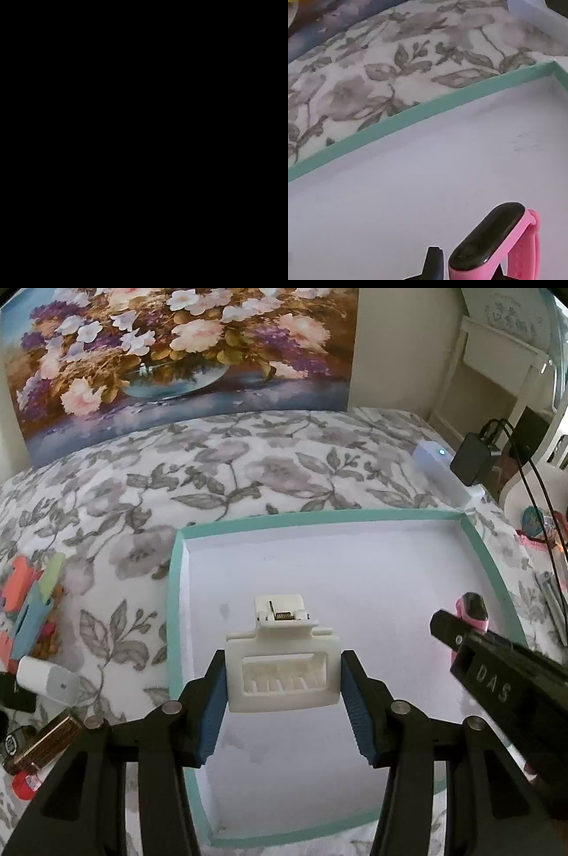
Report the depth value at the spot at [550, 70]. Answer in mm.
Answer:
190 millimeters
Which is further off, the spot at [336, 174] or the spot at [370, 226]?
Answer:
the spot at [336, 174]
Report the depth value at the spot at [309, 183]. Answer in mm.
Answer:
229 millimeters
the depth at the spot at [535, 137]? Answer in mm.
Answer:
187 millimeters
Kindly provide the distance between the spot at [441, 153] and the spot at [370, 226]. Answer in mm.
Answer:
75 millimeters
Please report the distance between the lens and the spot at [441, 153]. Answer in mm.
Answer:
205 millimeters
